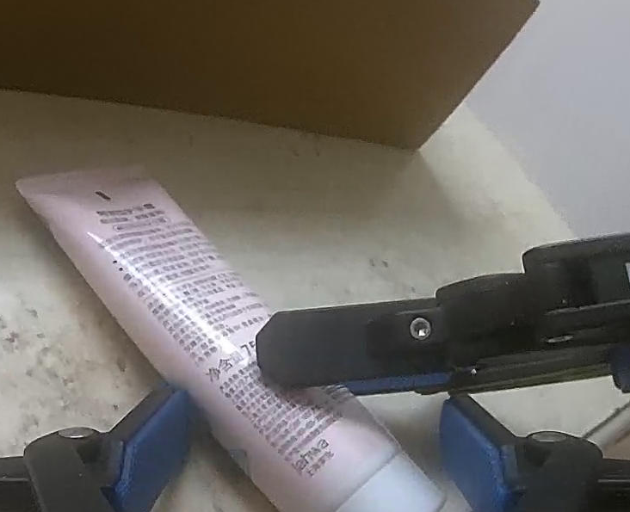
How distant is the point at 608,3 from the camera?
0.616 meters

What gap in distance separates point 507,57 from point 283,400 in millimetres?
677

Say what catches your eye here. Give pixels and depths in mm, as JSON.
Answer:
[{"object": "pink tube", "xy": [210, 342], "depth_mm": 136}]

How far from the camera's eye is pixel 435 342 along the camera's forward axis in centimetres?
12.2

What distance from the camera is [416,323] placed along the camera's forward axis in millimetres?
123

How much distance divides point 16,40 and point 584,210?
2.056 feet

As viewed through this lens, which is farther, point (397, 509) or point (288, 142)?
point (288, 142)

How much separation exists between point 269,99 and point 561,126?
20.60 inches

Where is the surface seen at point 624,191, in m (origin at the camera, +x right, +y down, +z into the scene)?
(0.329, -0.069, 0.632)

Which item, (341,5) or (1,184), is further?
(341,5)

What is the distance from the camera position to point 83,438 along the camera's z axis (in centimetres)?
10.0

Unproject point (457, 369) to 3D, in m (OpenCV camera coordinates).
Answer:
(0.028, 0.022, 0.123)

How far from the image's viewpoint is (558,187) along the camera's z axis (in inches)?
27.05

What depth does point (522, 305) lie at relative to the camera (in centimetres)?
10.8

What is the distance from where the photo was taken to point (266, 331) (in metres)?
0.130

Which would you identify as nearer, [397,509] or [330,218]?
[397,509]

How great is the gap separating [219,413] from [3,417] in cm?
4.6

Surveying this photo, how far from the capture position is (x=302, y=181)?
0.829ft
